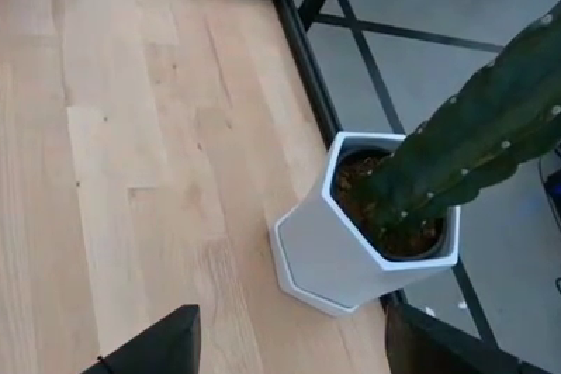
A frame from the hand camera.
* **the potted cactus at (501,115) along-axis distance ahead of gripper:** 7.3 inches.
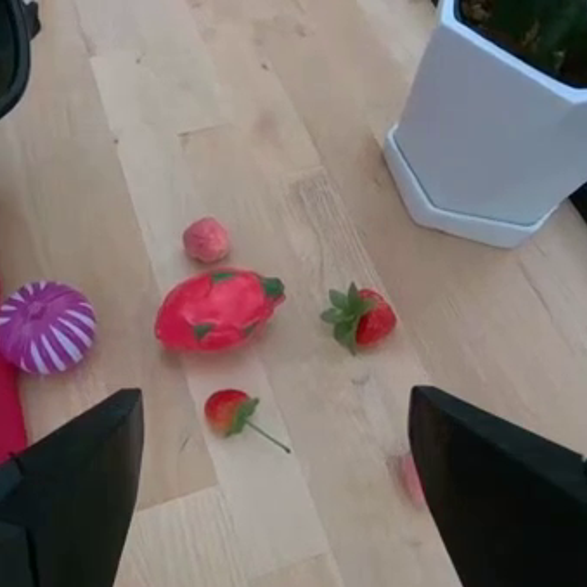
* **the pink-red dragon fruit at (219,310) along-axis distance ahead of gripper:** 7.7 inches.
